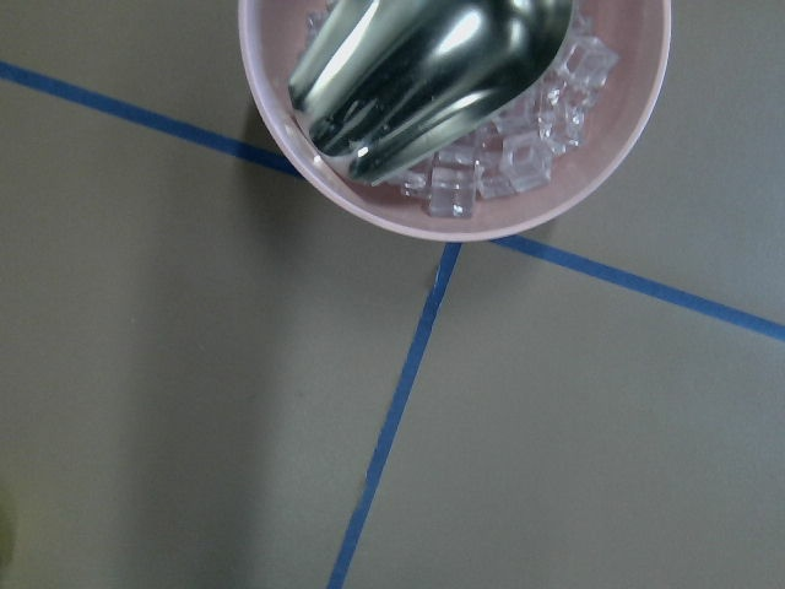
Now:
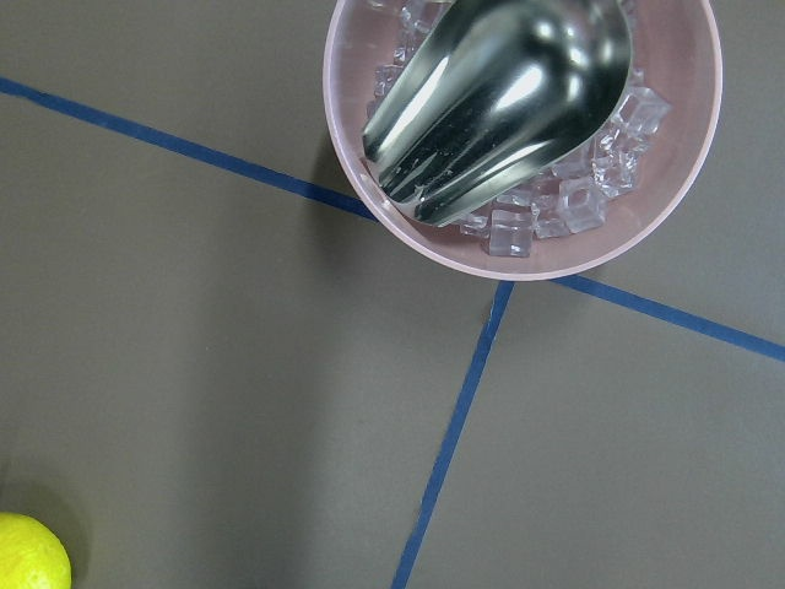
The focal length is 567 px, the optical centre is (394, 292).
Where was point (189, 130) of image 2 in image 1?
[104, 82]
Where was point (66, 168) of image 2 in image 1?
out of view
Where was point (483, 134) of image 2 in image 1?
[421, 85]
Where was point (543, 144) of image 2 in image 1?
[485, 93]
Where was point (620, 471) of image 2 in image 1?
[568, 438]
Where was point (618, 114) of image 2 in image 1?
[565, 65]
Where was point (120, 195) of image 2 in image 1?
[30, 155]
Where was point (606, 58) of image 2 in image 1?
[549, 1]
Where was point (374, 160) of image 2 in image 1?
[303, 111]
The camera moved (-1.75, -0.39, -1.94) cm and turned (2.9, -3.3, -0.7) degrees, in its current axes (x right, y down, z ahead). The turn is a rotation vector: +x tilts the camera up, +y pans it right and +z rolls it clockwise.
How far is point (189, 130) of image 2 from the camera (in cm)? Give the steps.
Same point in image 1: (104, 82)
Lens distortion: small
With the camera's turn undone = (104, 82) rotated by (-2.9, 3.3, 0.7) degrees = (151, 116)
Shift in x = 151 - 189 = -38 px
Pixels from centre = 151 - 394 = -243 px
Depth = (focal length × move right - pixels from centre × move ahead) / shift = (567 × (-1.75) - (-243) × (-1.94)) / (-38) = (-992.25 - 471.42) / (-38) = -1463.67 / (-38) = 38.5 cm
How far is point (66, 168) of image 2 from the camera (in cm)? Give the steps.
Same point in image 1: out of view, so can't triangulate
Depth ≈ 38.3 cm
